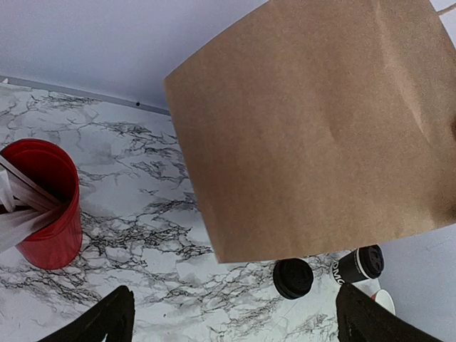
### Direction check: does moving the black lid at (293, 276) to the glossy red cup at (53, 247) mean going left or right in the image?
left

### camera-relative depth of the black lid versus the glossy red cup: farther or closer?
farther

